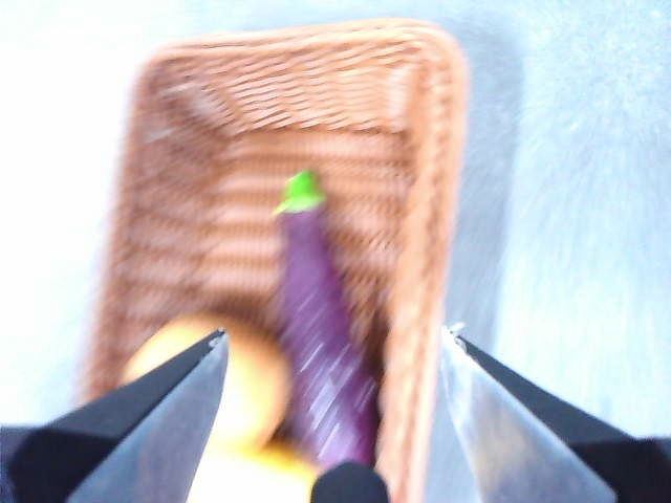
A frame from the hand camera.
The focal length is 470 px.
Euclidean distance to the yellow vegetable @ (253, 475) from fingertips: 8.1 cm
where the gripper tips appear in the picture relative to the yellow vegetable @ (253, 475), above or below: above
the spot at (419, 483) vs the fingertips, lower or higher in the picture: lower
